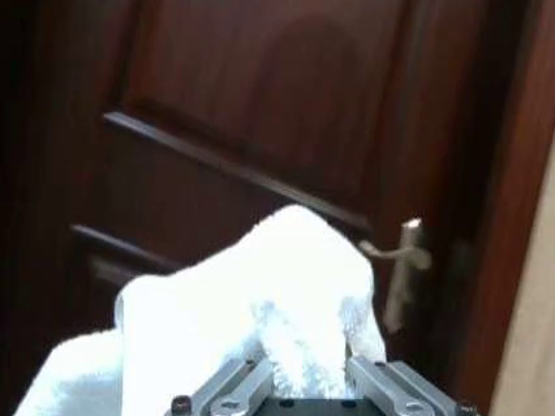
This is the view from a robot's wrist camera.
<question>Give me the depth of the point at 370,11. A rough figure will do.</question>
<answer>69 cm</answer>
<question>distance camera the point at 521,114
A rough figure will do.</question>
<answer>60 cm</answer>
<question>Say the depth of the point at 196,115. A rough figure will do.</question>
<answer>65 cm</answer>
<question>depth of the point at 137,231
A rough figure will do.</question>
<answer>65 cm</answer>
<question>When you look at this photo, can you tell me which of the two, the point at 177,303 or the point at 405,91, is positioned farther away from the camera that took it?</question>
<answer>the point at 405,91</answer>
